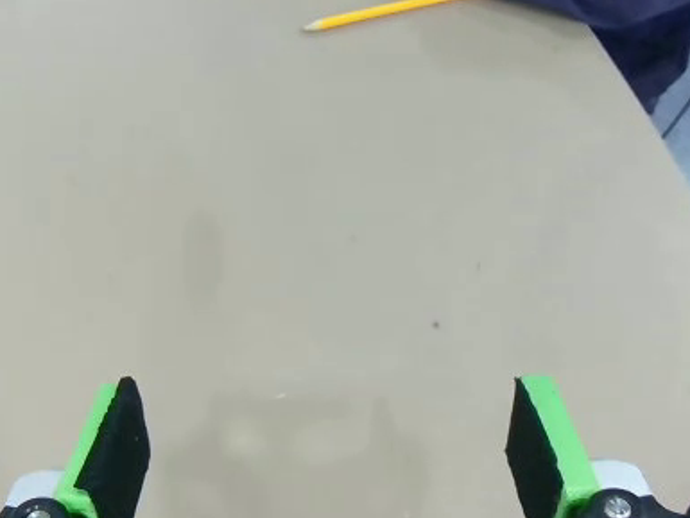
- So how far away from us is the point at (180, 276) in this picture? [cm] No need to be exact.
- 42 centimetres
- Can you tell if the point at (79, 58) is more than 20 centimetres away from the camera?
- Yes
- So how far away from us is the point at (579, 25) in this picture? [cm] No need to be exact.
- 51 centimetres
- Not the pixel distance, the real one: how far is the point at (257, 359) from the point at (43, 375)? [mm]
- 141 millimetres
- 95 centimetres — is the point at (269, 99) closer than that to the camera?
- Yes
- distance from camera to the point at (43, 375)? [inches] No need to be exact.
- 15 inches
